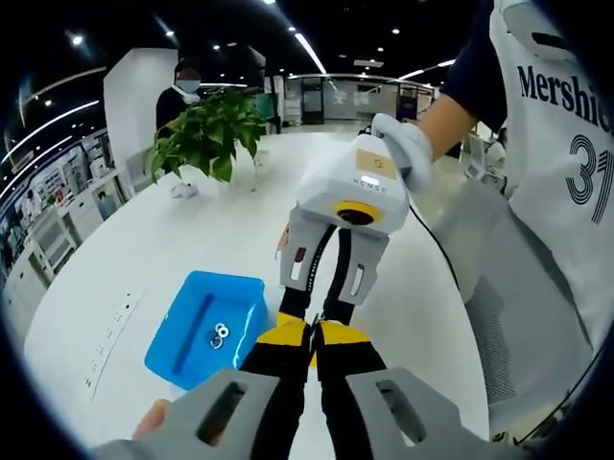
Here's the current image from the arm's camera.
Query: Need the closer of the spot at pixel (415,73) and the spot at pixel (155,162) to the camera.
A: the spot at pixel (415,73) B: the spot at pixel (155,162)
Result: B: the spot at pixel (155,162)
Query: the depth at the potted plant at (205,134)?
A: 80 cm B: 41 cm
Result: B: 41 cm
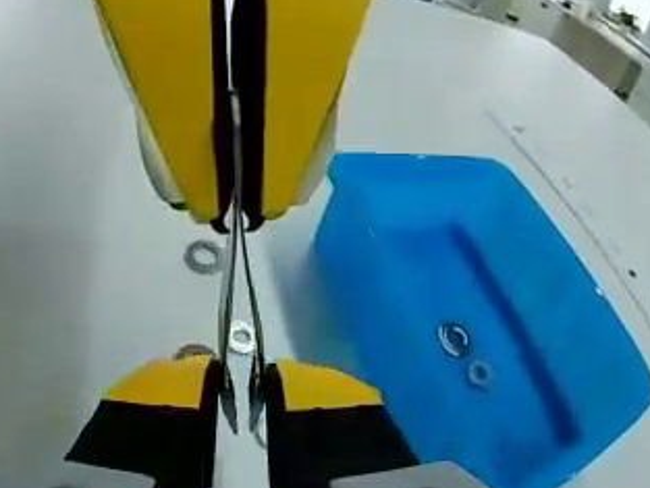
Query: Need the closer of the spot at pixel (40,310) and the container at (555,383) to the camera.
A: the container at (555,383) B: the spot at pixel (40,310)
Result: B: the spot at pixel (40,310)
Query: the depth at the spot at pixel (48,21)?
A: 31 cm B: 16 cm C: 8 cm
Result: A: 31 cm
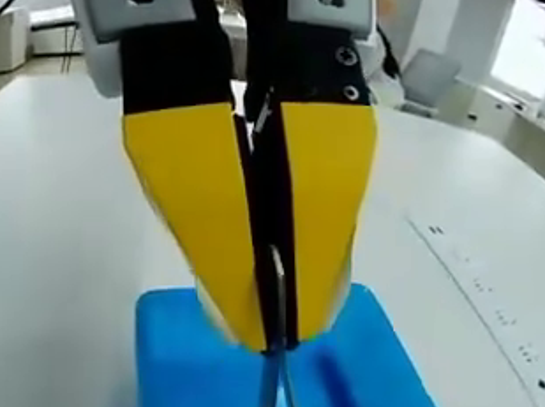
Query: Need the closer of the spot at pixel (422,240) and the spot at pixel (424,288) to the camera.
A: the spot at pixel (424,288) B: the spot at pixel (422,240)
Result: A: the spot at pixel (424,288)
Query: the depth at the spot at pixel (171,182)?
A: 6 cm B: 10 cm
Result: A: 6 cm
